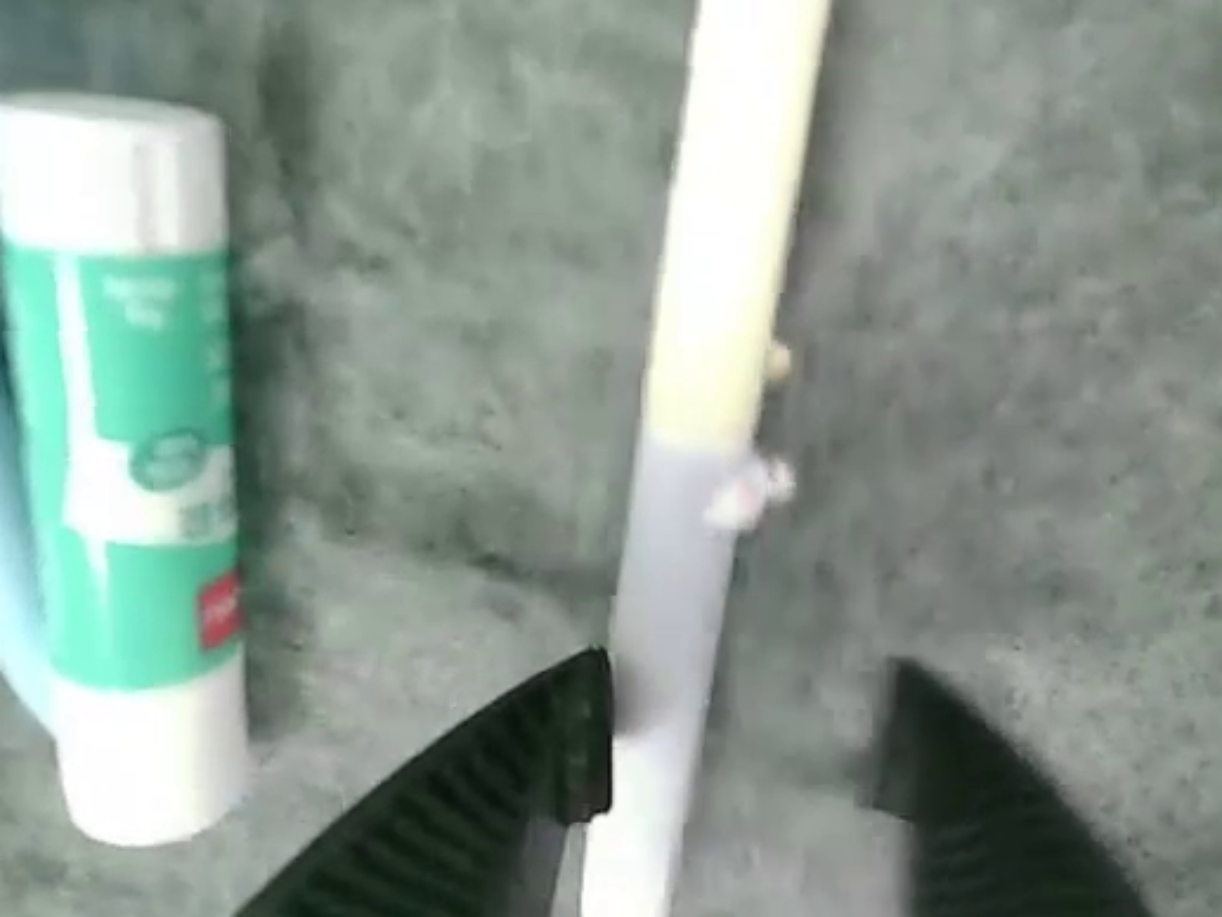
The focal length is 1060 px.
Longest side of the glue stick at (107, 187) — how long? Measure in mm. Probably 82 millimetres.
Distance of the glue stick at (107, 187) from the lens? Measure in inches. The glue stick at (107, 187) sits about 4 inches away.
